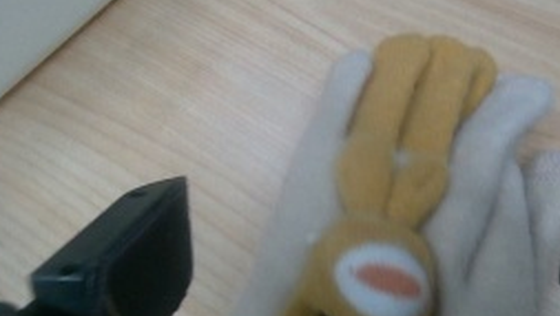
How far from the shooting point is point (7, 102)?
23.3 centimetres

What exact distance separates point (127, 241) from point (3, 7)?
17.8 centimetres

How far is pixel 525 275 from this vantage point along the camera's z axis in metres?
0.134

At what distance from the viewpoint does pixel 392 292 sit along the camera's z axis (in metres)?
0.113

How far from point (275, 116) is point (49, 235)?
10.2cm

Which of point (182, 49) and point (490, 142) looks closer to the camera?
point (490, 142)

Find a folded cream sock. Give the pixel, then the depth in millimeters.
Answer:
(490,173), 152 millimeters

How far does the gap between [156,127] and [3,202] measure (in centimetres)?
6.8

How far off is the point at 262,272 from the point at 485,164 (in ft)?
0.266

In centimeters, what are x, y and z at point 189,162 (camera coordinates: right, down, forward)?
(-3.7, 0.2, 20.5)

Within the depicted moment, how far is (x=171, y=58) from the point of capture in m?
0.234

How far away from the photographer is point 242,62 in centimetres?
22.7

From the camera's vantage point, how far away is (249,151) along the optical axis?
0.204 metres

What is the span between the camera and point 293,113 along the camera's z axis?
0.210m

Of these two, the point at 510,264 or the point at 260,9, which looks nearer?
the point at 510,264

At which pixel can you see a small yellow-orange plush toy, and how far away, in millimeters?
[381,286], 114 millimeters

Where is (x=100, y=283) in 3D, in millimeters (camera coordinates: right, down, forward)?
(-24, 17, 66)

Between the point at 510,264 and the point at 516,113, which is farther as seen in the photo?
the point at 516,113

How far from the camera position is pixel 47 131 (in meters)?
0.223
